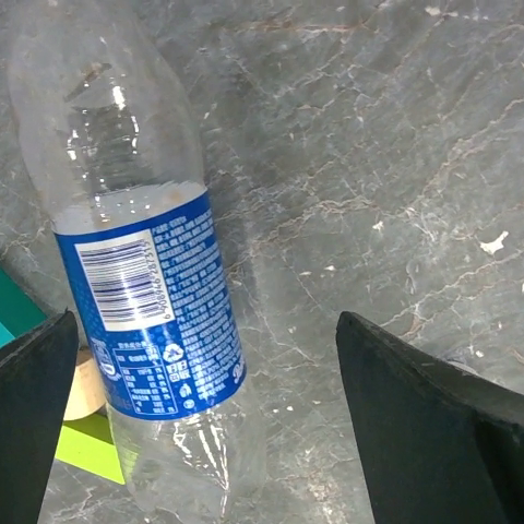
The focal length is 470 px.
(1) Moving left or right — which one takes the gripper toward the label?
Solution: left
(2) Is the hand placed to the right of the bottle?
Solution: yes
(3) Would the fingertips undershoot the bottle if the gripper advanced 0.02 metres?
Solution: yes
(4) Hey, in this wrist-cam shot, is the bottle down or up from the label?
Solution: up
